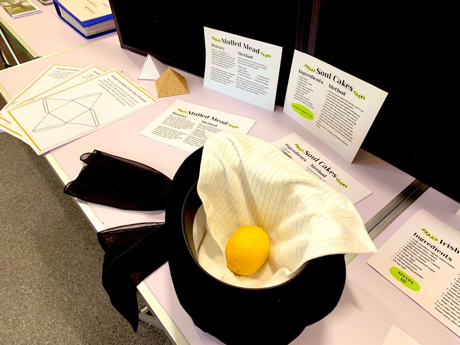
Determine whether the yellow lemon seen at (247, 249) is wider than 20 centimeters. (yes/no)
no
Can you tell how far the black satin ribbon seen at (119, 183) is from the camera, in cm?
The camera is 70.0 centimeters from the black satin ribbon seen at (119, 183).
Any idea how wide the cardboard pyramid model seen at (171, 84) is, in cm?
Something like 7.5 centimeters.
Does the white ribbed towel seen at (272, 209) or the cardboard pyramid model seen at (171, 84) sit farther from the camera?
The cardboard pyramid model is more distant.
